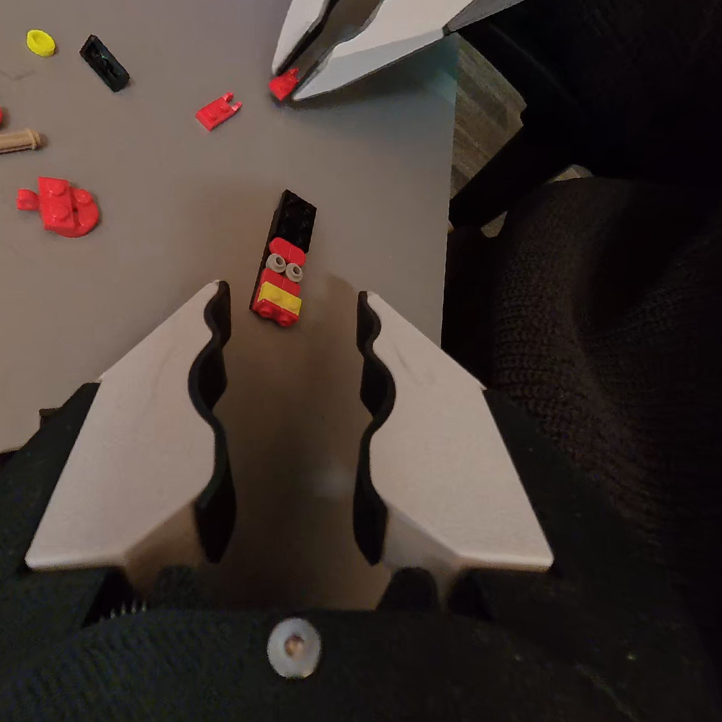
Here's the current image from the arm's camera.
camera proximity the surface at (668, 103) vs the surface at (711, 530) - the surface at (711, 530)
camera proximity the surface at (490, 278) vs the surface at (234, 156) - the surface at (234, 156)
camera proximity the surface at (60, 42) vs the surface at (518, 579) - the surface at (518, 579)
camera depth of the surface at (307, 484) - 16 centimetres
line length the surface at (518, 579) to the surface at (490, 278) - 21 centimetres
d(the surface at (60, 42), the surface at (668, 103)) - 34 centimetres
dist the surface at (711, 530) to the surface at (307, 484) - 13 centimetres
